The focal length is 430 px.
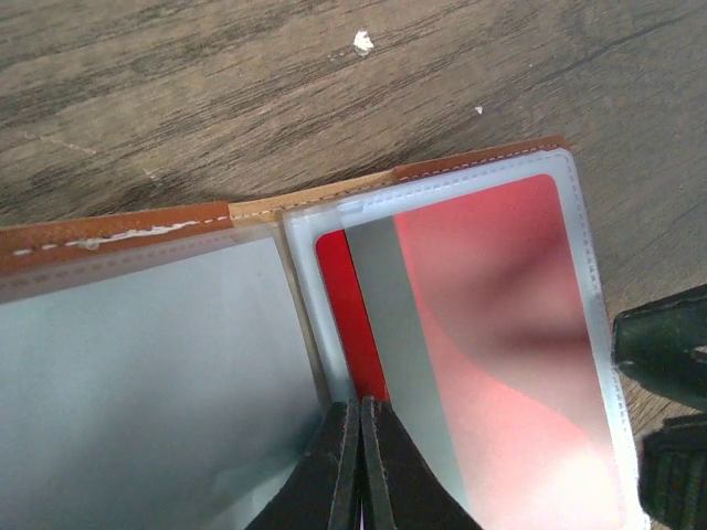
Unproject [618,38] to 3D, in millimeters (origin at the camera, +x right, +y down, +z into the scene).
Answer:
(81, -72, 133)

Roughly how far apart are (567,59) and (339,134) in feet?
0.25

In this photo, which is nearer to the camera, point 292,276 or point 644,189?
point 292,276

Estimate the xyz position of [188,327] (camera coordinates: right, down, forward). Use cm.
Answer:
(-3.1, 1.1, 7.8)

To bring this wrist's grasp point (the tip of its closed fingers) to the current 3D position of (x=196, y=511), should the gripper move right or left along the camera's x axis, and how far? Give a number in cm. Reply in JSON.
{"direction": "left", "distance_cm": 3.0}

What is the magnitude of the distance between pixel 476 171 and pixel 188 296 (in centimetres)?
6.4

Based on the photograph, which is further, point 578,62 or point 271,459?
point 578,62

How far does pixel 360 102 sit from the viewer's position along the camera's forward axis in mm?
102

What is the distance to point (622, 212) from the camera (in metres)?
0.13

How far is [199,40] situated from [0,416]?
0.08 m

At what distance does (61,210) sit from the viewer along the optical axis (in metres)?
0.08

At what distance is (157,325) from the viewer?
75 millimetres

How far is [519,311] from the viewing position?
9.6cm

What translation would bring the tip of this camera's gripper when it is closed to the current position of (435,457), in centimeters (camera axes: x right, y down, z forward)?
(1.7, 0.8, 0.2)

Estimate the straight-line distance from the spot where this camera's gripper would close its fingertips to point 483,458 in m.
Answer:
0.03

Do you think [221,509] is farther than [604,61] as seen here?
No

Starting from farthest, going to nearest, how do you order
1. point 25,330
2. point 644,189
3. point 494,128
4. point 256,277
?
point 644,189 > point 494,128 > point 256,277 > point 25,330

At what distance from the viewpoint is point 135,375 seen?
73 mm

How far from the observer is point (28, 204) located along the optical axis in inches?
3.08

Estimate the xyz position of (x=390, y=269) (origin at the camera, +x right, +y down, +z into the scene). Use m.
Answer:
(0.007, 0.000, 0.093)

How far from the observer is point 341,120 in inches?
3.95

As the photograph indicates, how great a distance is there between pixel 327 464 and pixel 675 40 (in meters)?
0.17

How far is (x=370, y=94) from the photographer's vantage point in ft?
0.34

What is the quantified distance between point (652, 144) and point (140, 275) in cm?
15.4

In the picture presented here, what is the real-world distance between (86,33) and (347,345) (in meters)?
0.08

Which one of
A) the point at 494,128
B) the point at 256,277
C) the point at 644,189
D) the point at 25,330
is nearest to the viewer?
the point at 25,330

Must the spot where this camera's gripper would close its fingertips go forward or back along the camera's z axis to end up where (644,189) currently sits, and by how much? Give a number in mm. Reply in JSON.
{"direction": "forward", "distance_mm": 43}
